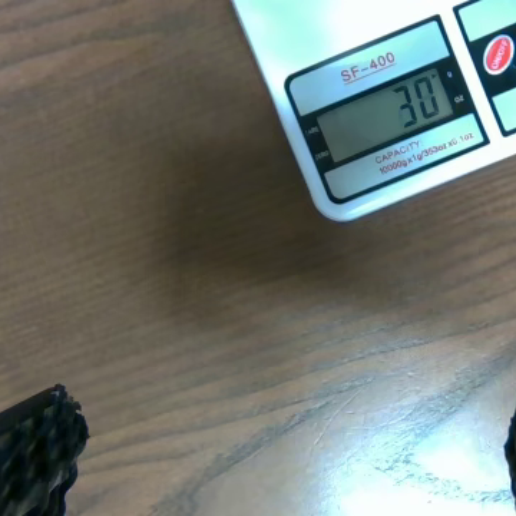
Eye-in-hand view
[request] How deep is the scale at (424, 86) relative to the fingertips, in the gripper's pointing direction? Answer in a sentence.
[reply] Counting only the direction the gripper points, the scale is ahead of the jaw tips by 126 mm.
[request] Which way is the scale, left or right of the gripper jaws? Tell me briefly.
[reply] The scale lies to the gripper's right.
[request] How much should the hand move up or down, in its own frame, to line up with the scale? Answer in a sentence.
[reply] In the eye-in-hand camera, the up/down gap between the gripper's aim and the scale is 52 mm up.
